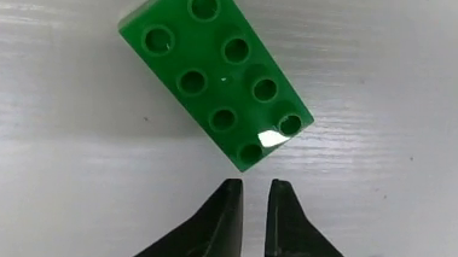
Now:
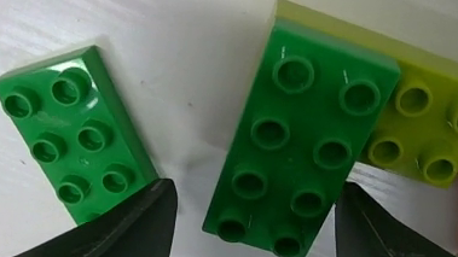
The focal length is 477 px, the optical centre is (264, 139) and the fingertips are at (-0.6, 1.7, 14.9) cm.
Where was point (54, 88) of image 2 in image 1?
[194, 5]
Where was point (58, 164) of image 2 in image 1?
[207, 92]
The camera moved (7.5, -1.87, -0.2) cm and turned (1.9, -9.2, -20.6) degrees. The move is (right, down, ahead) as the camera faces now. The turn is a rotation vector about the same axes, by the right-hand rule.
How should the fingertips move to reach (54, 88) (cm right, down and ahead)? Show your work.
In image 1: (194, 5)
Lens distortion: small
Without the rotation = (194, 5) rotated by (-1.9, 9.2, 20.6) degrees = (318, 20)
Shift in x = 318 − 54 = 264 px
Pixels from centre = 318 − 264 = 54 px
Depth = (focal length × move right − pixels from centre × move ahead) / shift = (477 × 7.5 − 54 × (-0.2)) / 264 = (3577.5 − (-10.8)) / 264 = 3588.3 / 264 = 13.6 cm
Right of the camera = (x − centre x) × depth / focal length = (54 − 264) × 13.6 / 477 = -6.0 cm
Down from the camera = (y − centre y) × depth / focal length = (88 − 139) × 13.6 / 477 = -1.5 cm
From the fingertips = (right, down, depth) − fingertips = (-6.0, -1.5, 13.6) − (-0.6, 1.7, 14.9) = (-5.4, -3.2, -1.3) cm
Between the fingers? no
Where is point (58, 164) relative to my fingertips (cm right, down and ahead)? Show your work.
In image 1: (207, 92)
Lens distortion: small
Without the rotation = (207, 92) rotated by (-1.9, 9.2, 20.6) degrees = (300, 104)
Shift in x = 300 − 58 = 242 px
Pixels from centre = 300 − 264 = 36 px
Depth = (focal length × move right − pixels from centre × move ahead) / shift = (477 × 7.5 − 36 × (-0.2)) / 242 = (3577.5 − (-7.2)) / 242 = 3584.7 / 242 = 14.8 cm
Right of the camera = (x − centre x) × depth / focal length = (58 − 264) × 14.8 / 477 = -6.4 cm
Down from the camera = (y − centre y) × depth / focal length = (164 − 139) × 14.8 / 477 = 0.8 cm
From the fingertips = (right, down, depth) − fingertips = (-6.4, 0.8, 14.8) − (-0.6, 1.7, 14.9) = (-5.8, -0.9, -0.1) cm
Between the fingers? no
